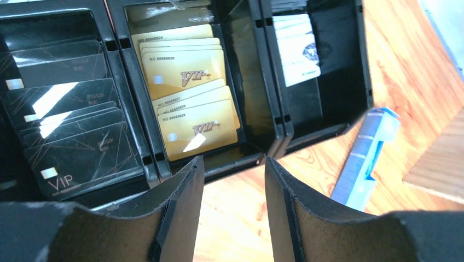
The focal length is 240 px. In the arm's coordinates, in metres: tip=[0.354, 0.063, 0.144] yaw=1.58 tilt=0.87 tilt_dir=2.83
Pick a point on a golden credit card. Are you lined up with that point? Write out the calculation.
Golden credit card: at (218, 95)
Where the gripper would land if lowered straight down: (193, 140)
Error right in the image ~ 0.027 m
Error up in the image ~ 0.052 m
Image right, in the arm's axes = (cos(yaw), sin(yaw)) = (cos(1.58), sin(1.58)) = (-0.009, 1.000)
Image up, in the arm's axes = (-sin(yaw), cos(yaw)) = (-1.000, -0.009)
Move = error right * image right + error up * image up = 0.027 * (-0.009, 1.000) + 0.052 * (-1.000, -0.009) = (-0.052, 0.027) m
Target = tip + move = (0.354, 0.063) + (-0.052, 0.027) = (0.302, 0.090) m
Distance to move = sqrt((-0.052)**2 + 0.027**2) = 0.059 m
Lined up (within 0.02 m)? 0.059 >= 0.02, so no
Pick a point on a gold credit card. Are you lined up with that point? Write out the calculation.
Gold credit card: at (197, 127)
Where the gripper would land if lowered straight down: (193, 140)
Error right in the image ~ 0.004 m
Error up in the image ~ 0.014 m
Image right, in the arm's axes = (cos(yaw), sin(yaw)) = (cos(1.58), sin(1.58)) = (-0.009, 1.000)
Image up, in the arm's axes = (-sin(yaw), cos(yaw)) = (-1.000, -0.009)
Move = error right * image right + error up * image up = 0.004 * (-0.009, 1.000) + 0.014 * (-1.000, -0.009) = (-0.014, 0.004) m
Target = tip + move = (0.354, 0.063) + (-0.014, 0.004) = (0.340, 0.067) m
Distance to move = sqrt((-0.014)**2 + 0.004**2) = 0.015 m
Lined up (within 0.02 m)? 0.015 < 0.02, so yes
